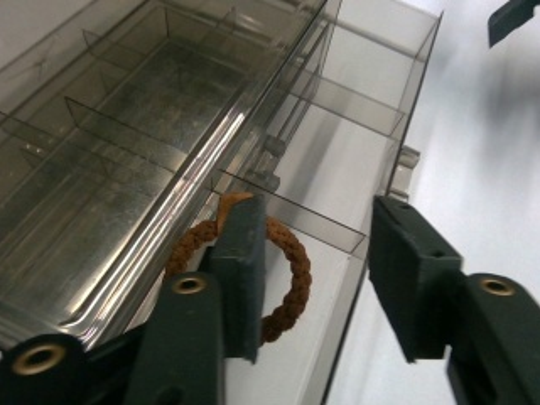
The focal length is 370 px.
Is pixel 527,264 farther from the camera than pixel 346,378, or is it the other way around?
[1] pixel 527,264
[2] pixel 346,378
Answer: 1
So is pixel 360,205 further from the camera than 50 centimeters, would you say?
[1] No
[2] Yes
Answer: 1
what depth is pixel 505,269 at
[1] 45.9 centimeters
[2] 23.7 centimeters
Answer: 2
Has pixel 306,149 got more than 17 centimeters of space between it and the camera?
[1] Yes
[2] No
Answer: 1
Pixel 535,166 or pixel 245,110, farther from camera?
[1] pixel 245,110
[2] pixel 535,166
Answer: 2
